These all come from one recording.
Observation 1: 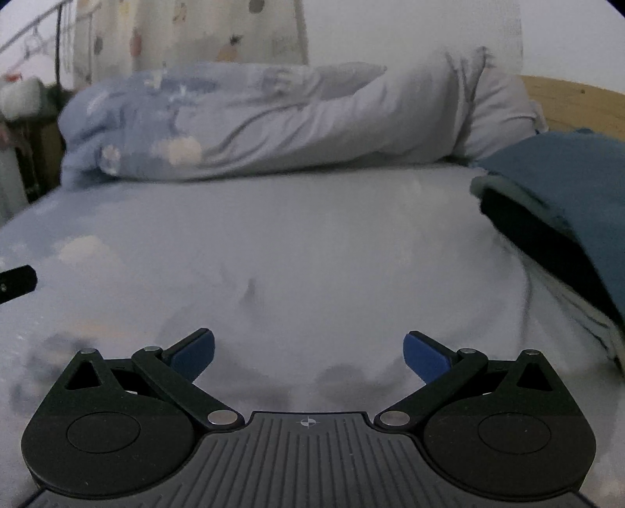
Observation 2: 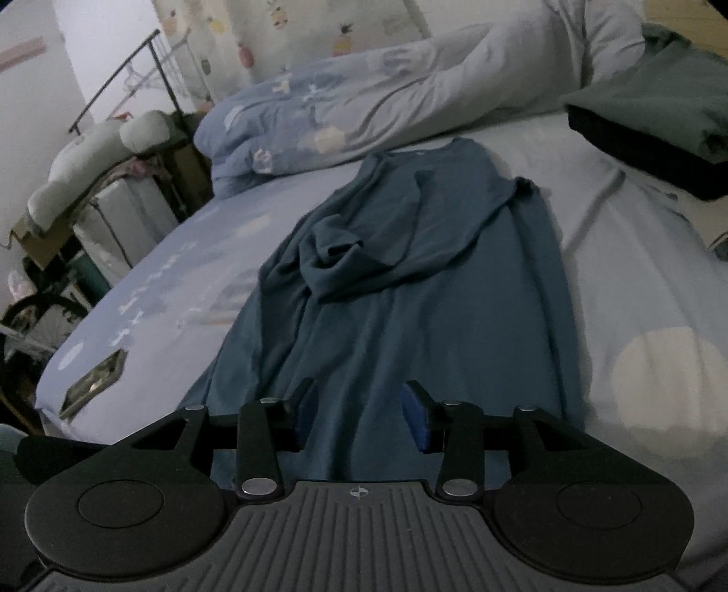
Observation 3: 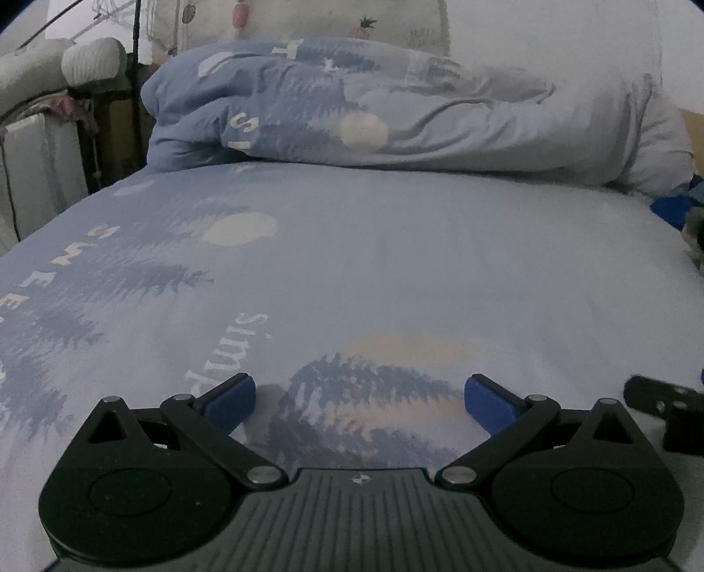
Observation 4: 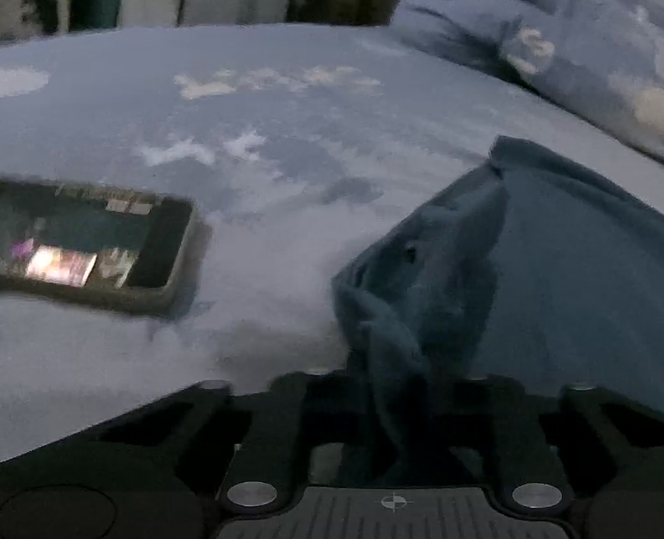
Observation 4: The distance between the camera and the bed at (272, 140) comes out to 325 mm.
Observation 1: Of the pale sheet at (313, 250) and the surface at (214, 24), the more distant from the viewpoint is the surface at (214, 24).
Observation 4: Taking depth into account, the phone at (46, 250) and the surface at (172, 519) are 157 mm apart.
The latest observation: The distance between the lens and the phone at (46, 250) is 172 mm.
